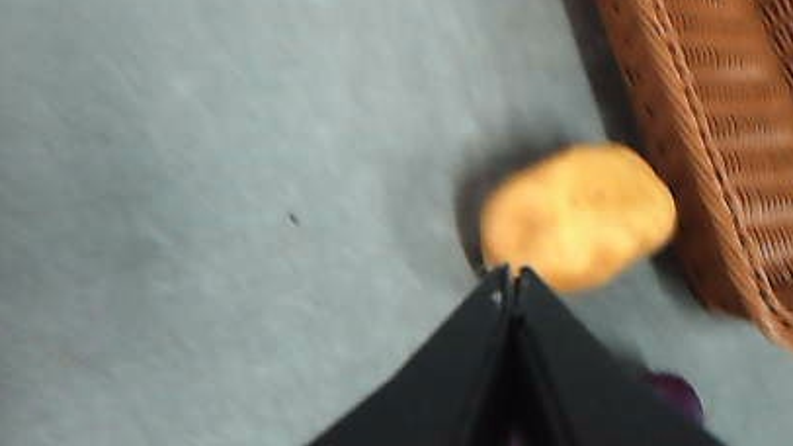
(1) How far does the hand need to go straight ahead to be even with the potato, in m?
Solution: 0.199 m
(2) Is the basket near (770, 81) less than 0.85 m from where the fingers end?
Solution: yes
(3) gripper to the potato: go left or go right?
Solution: right
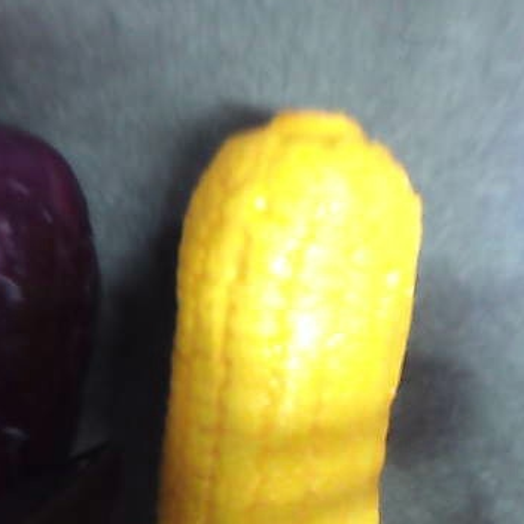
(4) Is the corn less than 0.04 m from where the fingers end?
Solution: yes
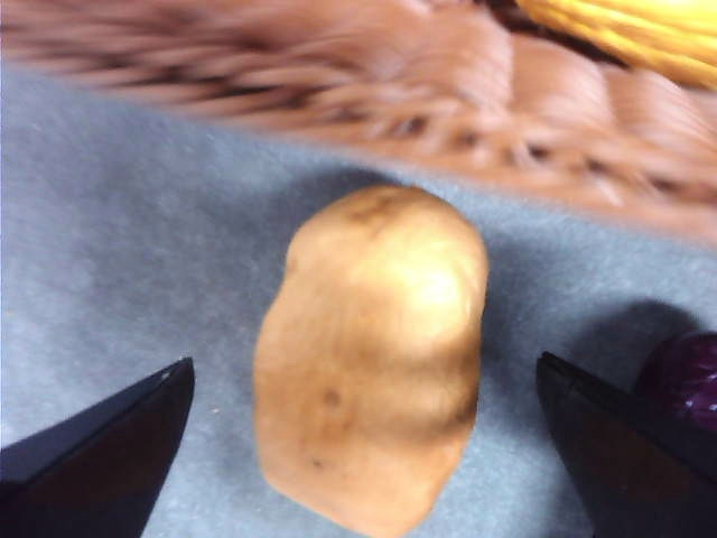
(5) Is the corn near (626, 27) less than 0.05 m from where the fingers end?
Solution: no
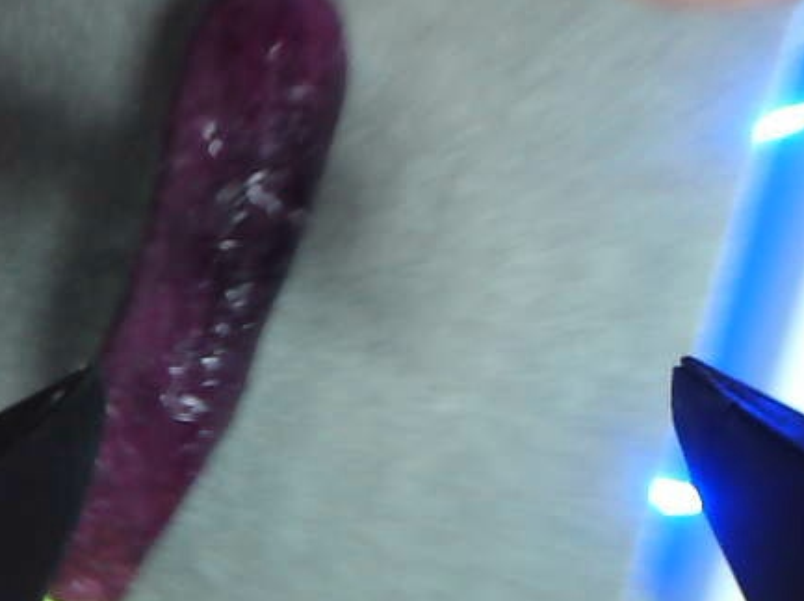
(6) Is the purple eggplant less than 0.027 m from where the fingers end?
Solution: no
